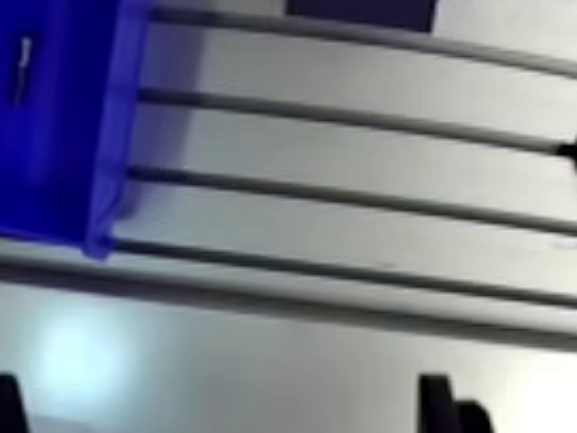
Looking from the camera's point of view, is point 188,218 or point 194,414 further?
point 194,414

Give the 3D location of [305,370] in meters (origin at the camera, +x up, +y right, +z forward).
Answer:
(-0.101, 0.011, 0.534)

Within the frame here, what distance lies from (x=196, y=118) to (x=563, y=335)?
27.9cm

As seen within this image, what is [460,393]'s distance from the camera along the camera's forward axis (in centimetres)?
53.2

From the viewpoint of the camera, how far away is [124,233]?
52.5cm

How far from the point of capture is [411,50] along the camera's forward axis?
47.3 cm

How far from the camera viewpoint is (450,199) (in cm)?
49.9

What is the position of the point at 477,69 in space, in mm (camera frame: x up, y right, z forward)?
(88, 111, 472)

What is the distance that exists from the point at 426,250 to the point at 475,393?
0.106 m

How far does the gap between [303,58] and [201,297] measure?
6.60 inches

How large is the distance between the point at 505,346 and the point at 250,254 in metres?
0.177

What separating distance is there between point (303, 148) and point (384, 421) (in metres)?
0.195

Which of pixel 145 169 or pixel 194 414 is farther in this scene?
pixel 194 414

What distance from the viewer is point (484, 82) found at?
1.554ft

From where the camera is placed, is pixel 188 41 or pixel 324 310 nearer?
pixel 188 41

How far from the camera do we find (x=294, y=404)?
544 mm

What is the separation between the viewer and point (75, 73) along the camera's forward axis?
1.622 feet

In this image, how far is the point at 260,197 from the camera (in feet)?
1.673

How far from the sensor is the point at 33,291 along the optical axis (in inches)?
20.91

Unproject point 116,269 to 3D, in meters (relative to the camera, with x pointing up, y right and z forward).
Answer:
(-0.034, -0.115, 0.536)

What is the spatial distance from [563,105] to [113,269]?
306 millimetres

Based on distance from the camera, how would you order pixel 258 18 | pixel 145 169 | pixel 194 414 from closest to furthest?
pixel 258 18 → pixel 145 169 → pixel 194 414

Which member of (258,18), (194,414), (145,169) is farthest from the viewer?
(194,414)
